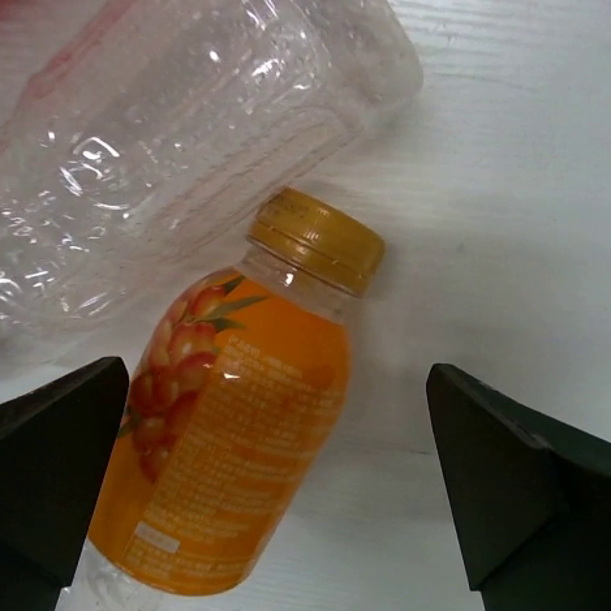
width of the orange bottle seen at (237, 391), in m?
About 0.058 meters.
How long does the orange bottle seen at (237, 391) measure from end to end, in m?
I'd say 0.114 meters.
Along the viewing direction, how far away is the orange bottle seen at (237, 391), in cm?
13.0 centimeters.
